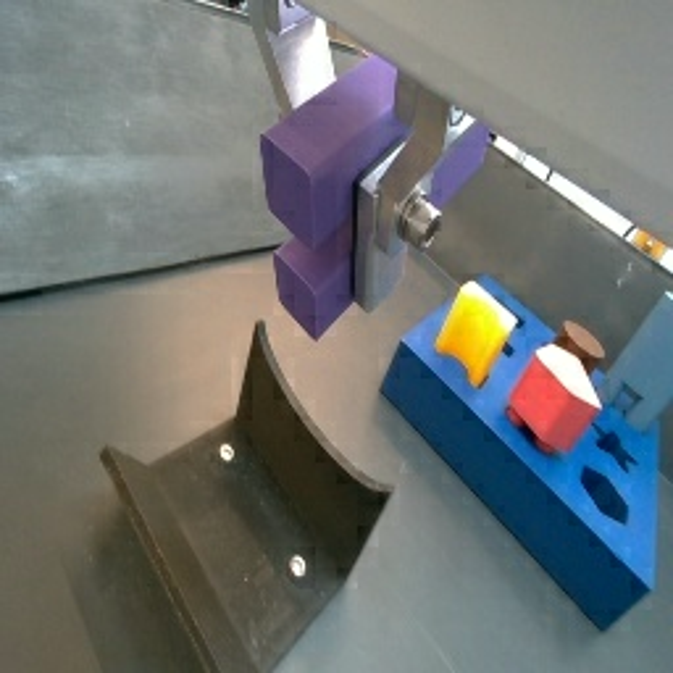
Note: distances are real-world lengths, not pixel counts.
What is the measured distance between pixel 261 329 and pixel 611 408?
38.6 centimetres

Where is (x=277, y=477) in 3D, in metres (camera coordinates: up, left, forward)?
(-0.074, 0.036, 0.287)

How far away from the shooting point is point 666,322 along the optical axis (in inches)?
15.47

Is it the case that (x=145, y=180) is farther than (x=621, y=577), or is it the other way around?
(x=145, y=180)

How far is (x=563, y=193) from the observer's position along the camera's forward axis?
54.3 centimetres

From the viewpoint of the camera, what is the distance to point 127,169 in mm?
374

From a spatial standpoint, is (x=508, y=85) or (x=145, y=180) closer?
(x=508, y=85)

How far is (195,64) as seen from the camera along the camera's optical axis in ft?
1.426

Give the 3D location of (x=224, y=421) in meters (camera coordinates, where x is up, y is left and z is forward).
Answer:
(-0.049, 0.079, 0.312)

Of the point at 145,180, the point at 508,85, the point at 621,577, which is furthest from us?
the point at 145,180

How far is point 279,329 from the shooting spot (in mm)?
403

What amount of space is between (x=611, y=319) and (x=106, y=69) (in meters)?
0.600

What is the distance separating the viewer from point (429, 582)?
289mm

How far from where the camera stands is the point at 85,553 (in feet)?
0.735

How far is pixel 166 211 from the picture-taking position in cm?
39.7

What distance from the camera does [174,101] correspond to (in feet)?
1.356

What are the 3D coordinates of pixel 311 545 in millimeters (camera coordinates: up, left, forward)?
(-102, 11, 266)

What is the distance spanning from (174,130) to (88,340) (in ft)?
0.617

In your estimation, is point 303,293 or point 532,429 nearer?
point 303,293

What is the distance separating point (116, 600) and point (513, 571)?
0.924ft

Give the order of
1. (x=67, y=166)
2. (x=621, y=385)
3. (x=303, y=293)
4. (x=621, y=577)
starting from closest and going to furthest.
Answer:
(x=303, y=293), (x=621, y=577), (x=67, y=166), (x=621, y=385)

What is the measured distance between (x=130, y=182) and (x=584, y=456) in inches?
17.74
